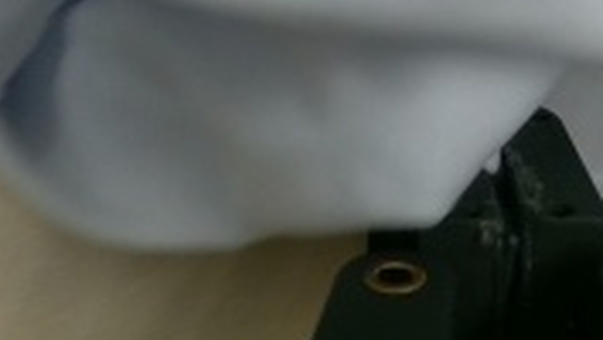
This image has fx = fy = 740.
- Camera-to-point at x=66, y=300 range?
- 4.7 inches
- Is it the point at x=11, y=198 or the point at x=400, y=277 that's closer to the camera?
- The point at x=400, y=277
- the point at x=468, y=236 further than 1.7 inches from cam
Answer yes or no.
- Yes
- does the camera sit more than 6 inches from the point at x=574, y=243
Answer yes or no.
- No
- What's the as-the-crow-flies distance from the point at x=56, y=236 to the point at x=574, y=243?
- 3.0 inches
- Depth of the point at x=28, y=18 from the viewer?
- 4.4 inches
- How far into the scene is the point at x=56, y=236, counting from the camera?
- 4.5 inches
